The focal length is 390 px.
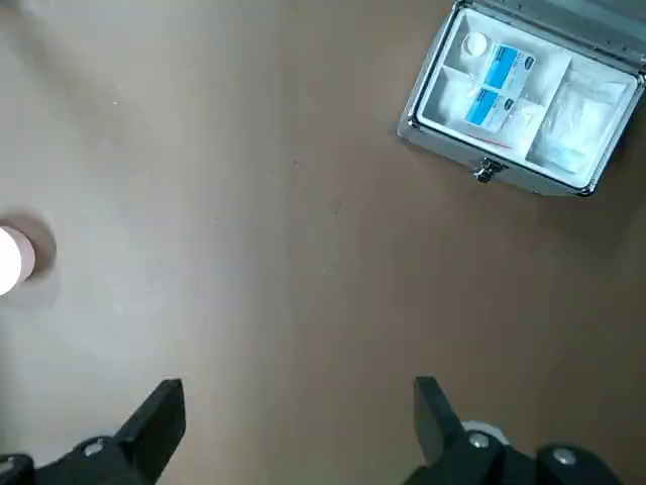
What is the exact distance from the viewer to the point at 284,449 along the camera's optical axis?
681mm

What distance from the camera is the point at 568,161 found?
1.661 ft

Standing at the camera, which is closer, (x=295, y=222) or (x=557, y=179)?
(x=557, y=179)

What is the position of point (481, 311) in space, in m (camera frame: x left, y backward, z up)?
(-0.255, -0.630, -0.109)

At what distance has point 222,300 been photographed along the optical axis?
25.58 inches

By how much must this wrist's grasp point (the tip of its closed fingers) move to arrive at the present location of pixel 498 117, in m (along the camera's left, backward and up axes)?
(-0.231, -0.341, 0.216)

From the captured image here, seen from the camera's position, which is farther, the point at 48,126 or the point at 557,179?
the point at 48,126

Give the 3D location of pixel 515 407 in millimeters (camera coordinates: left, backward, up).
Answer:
(-319, -649, -273)

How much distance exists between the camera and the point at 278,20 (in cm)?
58.6

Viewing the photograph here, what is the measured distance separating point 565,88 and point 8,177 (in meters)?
0.845

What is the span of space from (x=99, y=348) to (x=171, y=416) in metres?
0.654

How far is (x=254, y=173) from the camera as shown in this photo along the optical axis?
0.619m

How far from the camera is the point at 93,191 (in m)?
0.636

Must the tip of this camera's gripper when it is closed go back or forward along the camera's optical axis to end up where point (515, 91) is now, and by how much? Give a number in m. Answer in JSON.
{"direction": "forward", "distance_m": 0.322}

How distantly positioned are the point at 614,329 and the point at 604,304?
0.046 metres

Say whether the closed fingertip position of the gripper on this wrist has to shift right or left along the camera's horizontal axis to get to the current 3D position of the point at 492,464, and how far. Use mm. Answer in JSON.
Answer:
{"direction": "right", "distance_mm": 46}

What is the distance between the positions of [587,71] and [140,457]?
0.599m

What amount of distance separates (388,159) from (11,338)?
715mm

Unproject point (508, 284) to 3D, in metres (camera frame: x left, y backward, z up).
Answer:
(-0.294, -0.622, -0.064)

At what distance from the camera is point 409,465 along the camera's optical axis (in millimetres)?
673

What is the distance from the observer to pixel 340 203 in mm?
618

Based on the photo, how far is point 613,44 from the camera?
0.464 meters

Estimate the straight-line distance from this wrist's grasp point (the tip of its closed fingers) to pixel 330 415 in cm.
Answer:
56.6

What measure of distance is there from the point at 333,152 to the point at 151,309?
0.401m

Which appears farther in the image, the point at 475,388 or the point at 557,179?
the point at 475,388
